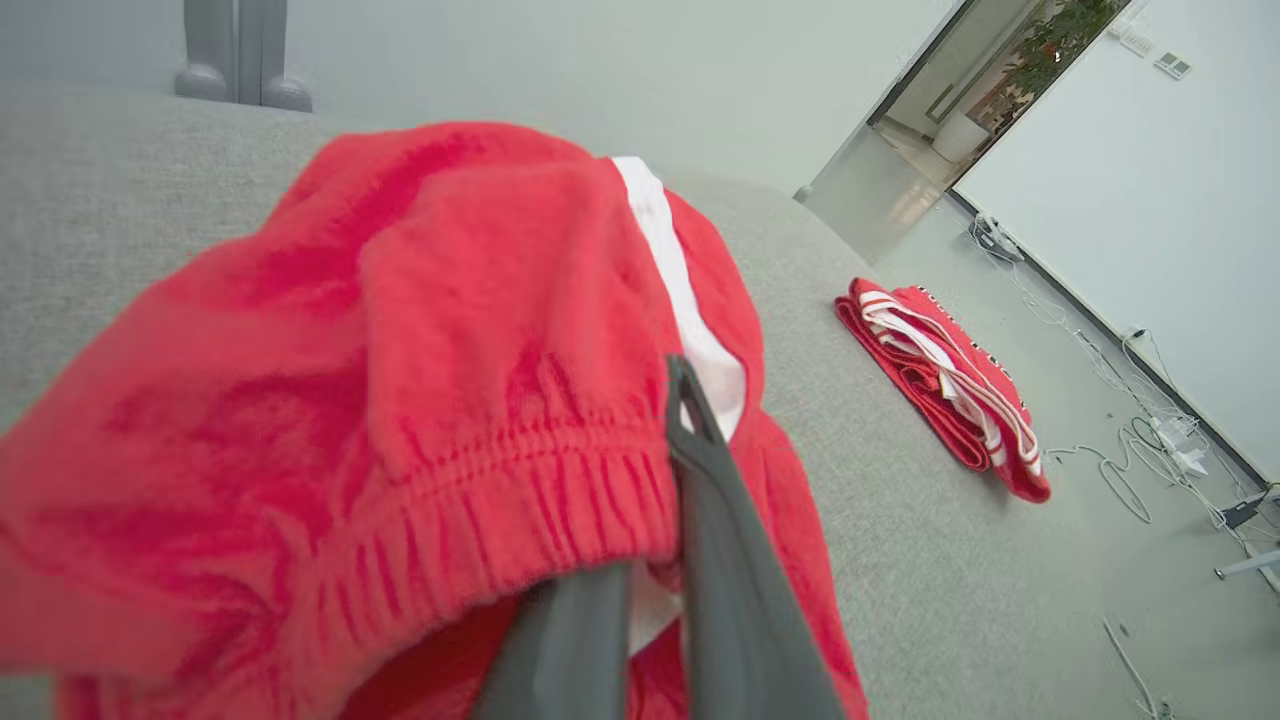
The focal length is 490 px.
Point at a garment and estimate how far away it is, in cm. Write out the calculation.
Position in the image: (953, 381)
Edge pixels: (868, 280), (1049, 495)
Size in pixels = √((1049 - 868)² + (495 - 280)²) = 281 px
True size ≈ 17.8 cm
Distance from the camera = focal length × true size / size in pixels = 490 × 17.8 / 281 = 31.0 cm
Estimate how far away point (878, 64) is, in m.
0.861
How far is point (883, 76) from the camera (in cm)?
89.7
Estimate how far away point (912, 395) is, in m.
0.335
